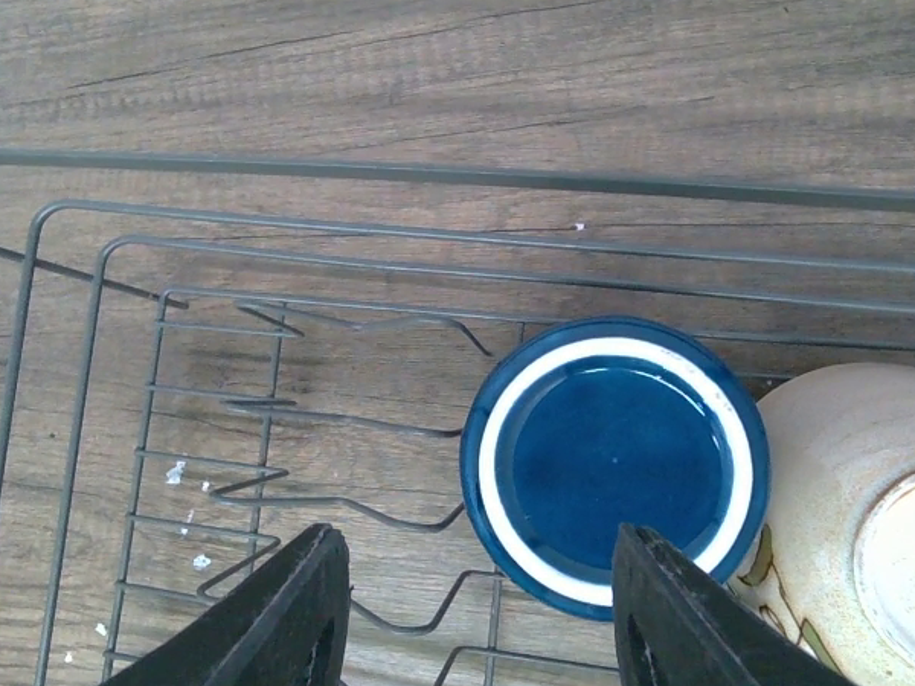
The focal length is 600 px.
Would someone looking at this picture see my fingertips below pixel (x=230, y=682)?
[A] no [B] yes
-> [A] no
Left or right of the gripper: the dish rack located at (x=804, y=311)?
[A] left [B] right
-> [B] right
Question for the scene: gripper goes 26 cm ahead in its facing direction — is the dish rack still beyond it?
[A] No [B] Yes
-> [A] No
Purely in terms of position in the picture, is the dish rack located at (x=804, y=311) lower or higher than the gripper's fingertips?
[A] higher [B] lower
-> [A] higher
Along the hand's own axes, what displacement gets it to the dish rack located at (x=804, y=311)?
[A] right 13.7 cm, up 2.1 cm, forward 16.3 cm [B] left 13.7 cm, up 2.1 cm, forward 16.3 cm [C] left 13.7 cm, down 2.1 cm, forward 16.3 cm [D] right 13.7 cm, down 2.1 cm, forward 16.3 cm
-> [D] right 13.7 cm, down 2.1 cm, forward 16.3 cm
